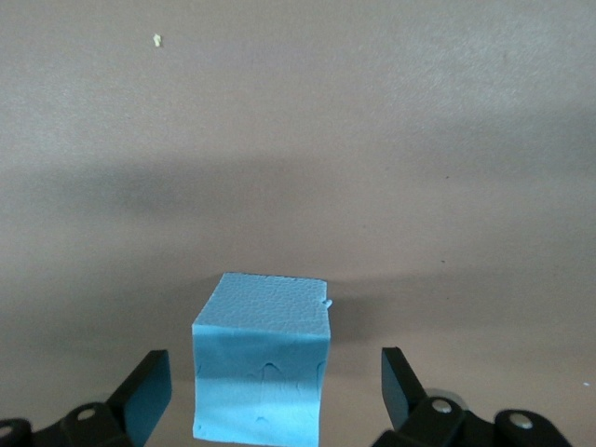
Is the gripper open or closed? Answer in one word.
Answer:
Open
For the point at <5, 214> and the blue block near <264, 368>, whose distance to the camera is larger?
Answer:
point at <5, 214>
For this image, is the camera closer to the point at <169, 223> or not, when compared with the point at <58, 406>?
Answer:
yep
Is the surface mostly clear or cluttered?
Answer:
Mostly clear
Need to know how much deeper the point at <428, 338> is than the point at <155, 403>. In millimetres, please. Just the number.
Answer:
79
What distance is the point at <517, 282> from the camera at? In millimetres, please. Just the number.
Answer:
200
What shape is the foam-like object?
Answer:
It is a rectangular block with flat sides.
